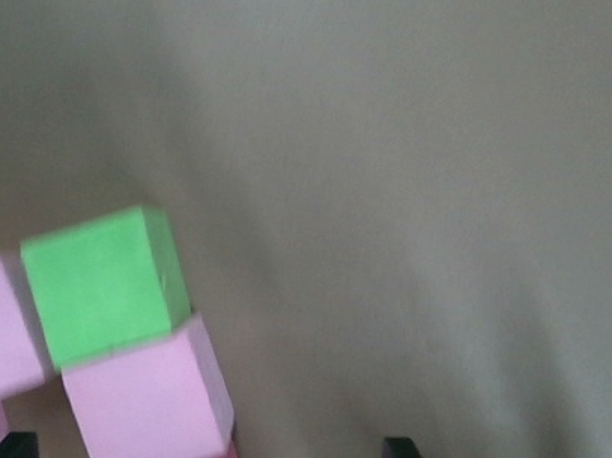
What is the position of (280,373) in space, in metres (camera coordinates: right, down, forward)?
(-0.015, 0.080, 0.322)

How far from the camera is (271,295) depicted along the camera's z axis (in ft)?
1.05

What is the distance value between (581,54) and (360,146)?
128 mm

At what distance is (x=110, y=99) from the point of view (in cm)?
31.7

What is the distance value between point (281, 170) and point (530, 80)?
142 millimetres

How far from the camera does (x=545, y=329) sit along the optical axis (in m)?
0.33

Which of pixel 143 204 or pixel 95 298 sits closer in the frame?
pixel 95 298

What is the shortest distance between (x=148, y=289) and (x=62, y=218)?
0.09 m

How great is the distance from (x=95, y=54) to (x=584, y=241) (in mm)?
287

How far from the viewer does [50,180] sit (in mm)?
315

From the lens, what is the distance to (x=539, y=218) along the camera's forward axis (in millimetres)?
329

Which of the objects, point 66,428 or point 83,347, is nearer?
point 83,347

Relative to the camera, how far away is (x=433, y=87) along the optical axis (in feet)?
1.07

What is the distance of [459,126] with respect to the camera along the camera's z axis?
1.072 ft

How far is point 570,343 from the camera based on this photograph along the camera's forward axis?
330mm

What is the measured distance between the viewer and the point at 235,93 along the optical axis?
320mm

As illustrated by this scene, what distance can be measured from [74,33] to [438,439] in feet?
0.99

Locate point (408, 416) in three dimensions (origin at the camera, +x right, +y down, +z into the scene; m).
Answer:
(0.056, 0.104, 0.325)

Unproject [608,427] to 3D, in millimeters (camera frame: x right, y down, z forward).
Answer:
(165, 109, 331)

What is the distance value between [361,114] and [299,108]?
0.111ft
